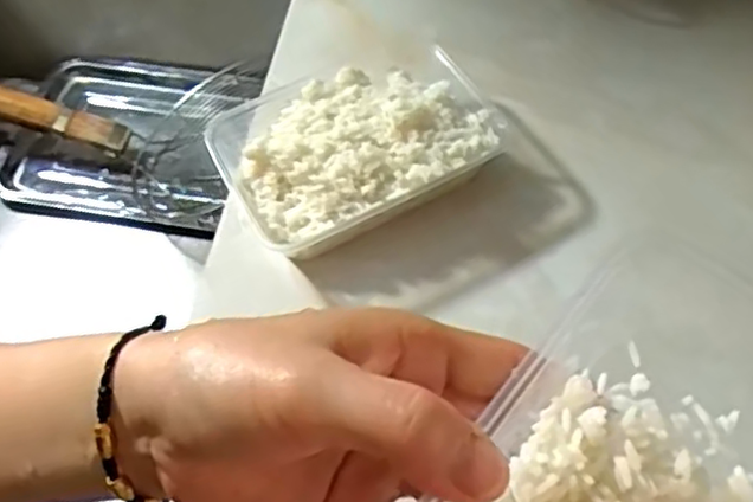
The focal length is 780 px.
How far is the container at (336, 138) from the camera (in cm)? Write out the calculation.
Opposite edges: (239, 200), (472, 83)
Physical span ≈ 16.4 cm
Apparent span = √((472 - 239)² + (200 - 83)²) = 261 px
Distance = focal length × physical span / apparent span = 780 × 16.4 / 261 = 49.0 cm
